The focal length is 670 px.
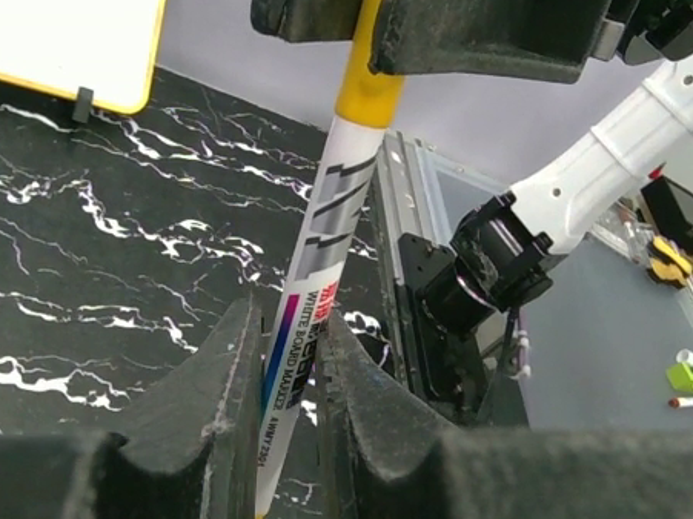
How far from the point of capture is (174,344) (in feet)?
1.58

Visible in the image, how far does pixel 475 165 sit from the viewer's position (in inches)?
35.37

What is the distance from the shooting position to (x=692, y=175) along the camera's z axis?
289.7 centimetres

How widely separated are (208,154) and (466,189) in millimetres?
362

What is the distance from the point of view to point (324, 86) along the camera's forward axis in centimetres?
77.0

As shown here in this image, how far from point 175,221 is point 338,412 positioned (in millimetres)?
496

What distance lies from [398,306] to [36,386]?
0.34 m

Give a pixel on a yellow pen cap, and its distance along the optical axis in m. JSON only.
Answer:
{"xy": [366, 91], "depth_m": 0.116}

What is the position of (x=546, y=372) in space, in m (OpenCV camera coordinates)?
(0.203, 0.115, 0.701)

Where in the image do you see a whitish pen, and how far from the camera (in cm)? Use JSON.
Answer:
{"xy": [321, 247], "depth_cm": 12.6}

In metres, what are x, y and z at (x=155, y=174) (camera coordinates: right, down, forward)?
(-0.171, -0.077, 0.583)

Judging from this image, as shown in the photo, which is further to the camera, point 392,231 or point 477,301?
point 392,231

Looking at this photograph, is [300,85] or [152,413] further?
[300,85]

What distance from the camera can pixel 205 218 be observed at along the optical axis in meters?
0.58

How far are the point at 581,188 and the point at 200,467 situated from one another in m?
0.51

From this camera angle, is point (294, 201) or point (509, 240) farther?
point (294, 201)

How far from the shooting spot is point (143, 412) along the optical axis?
0.281ft

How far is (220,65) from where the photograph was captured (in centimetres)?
72.2

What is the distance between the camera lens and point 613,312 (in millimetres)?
854
